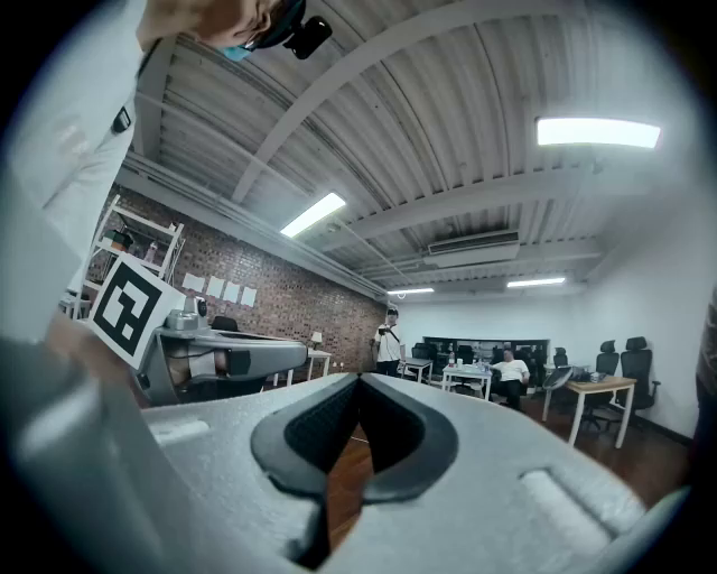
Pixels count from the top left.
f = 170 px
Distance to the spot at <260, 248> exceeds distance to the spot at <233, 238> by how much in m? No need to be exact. 0.3 m.
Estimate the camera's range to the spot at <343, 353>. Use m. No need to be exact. 4.0 m.
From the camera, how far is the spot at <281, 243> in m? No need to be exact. 2.7 m.
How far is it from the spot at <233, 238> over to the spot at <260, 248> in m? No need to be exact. 0.5 m.
